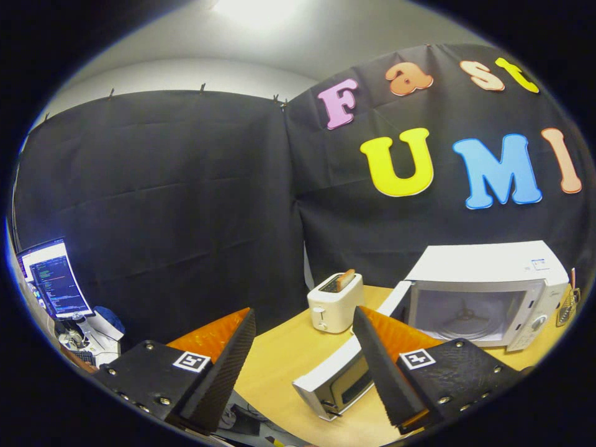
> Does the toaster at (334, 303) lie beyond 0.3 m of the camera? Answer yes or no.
yes
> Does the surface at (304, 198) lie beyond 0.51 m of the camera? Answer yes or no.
yes
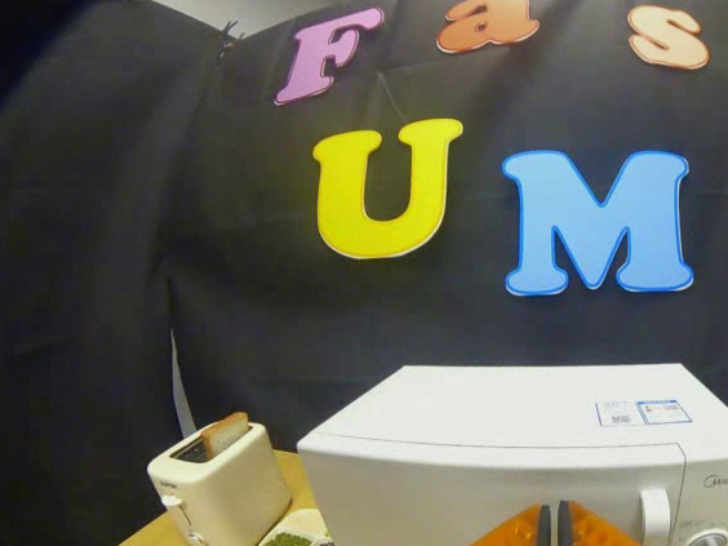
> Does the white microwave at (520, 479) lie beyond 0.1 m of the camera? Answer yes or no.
yes
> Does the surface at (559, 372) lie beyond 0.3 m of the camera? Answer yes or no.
yes
